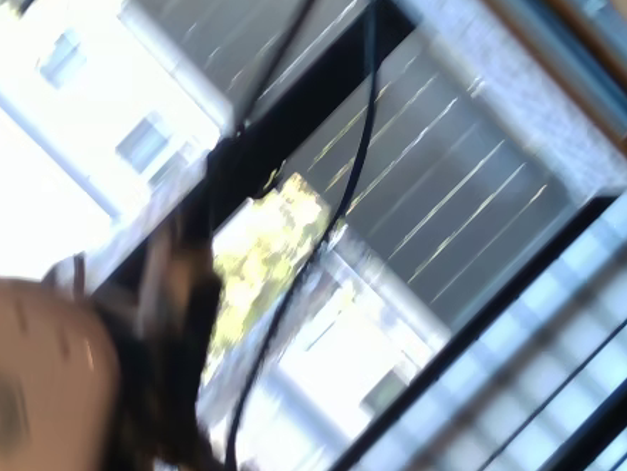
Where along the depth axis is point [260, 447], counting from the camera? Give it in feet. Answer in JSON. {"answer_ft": 9.6}
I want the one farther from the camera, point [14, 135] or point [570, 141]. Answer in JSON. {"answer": "point [14, 135]"}
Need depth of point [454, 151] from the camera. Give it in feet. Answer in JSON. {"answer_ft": 9.8}
